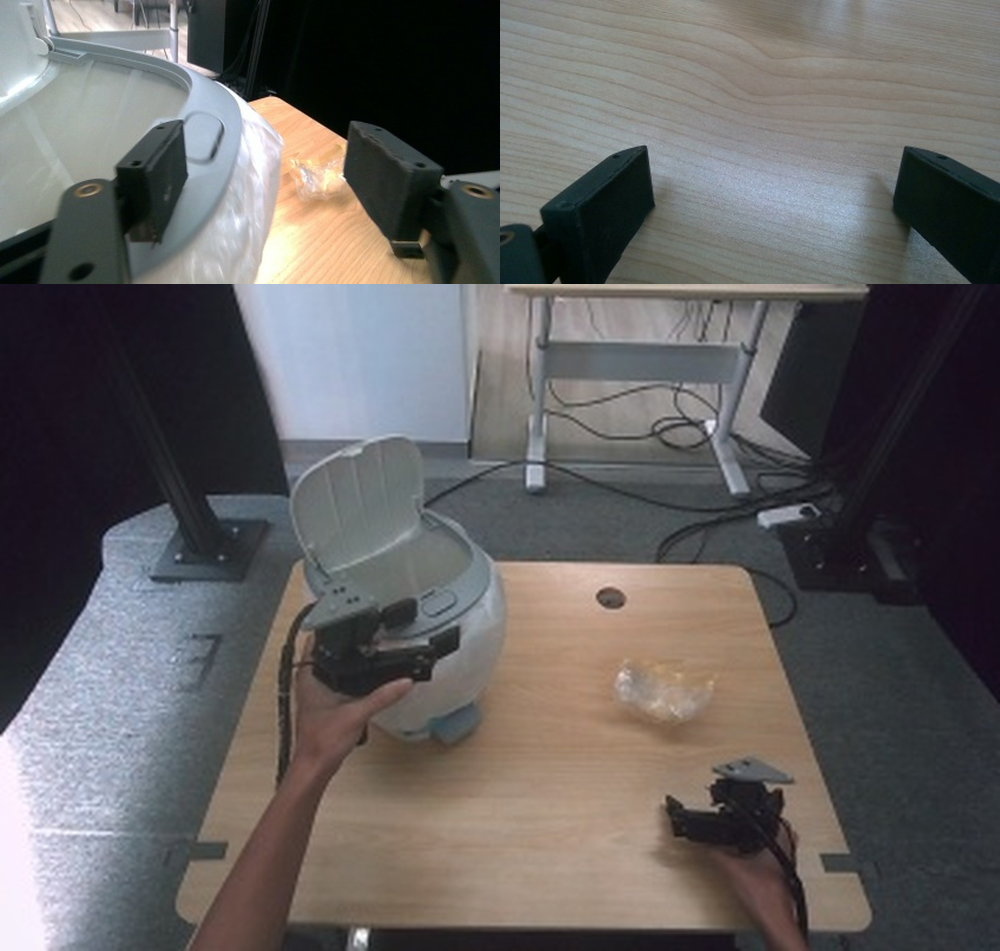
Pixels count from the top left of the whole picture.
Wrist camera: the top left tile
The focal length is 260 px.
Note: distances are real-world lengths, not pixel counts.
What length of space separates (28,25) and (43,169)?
12.2 cm

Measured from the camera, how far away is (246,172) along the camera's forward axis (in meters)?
0.139

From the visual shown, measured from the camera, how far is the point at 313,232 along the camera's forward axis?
39.9 cm

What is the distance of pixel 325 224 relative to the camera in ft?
1.364

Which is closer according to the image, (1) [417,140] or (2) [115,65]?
(2) [115,65]

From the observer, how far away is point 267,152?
0.537ft

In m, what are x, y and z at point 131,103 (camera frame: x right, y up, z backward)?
(-0.103, 0.033, -0.222)

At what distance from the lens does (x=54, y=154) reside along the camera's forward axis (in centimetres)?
23.2

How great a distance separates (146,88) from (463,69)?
44.57 inches

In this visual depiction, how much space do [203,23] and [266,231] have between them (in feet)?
6.248

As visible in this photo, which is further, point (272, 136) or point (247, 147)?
point (272, 136)

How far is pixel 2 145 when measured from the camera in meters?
0.196

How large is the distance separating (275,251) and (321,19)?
4.158 ft

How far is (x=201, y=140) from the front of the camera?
13.2cm

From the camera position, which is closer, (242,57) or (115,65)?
(115,65)

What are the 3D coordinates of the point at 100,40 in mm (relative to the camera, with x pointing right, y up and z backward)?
(-924, 627, -1574)

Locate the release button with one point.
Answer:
(203, 136)

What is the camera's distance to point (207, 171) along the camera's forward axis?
118 mm
